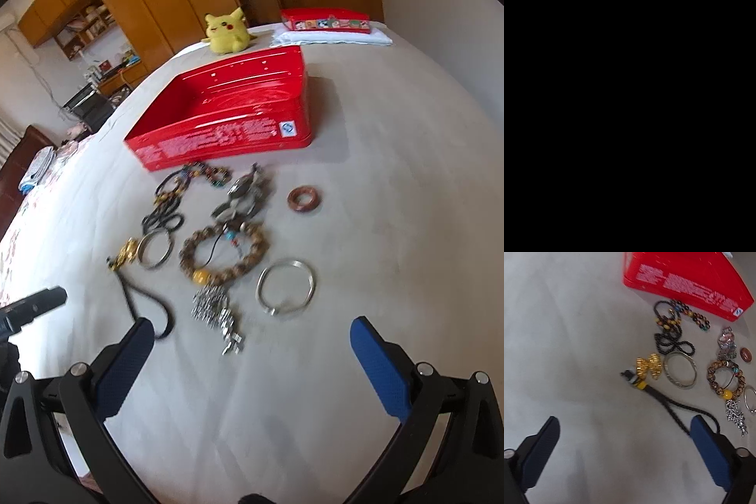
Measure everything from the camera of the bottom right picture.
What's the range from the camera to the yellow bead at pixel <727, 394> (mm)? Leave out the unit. 216
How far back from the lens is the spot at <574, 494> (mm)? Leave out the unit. 129
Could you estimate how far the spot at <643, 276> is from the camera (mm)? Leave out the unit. 226
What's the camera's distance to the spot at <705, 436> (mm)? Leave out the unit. 89
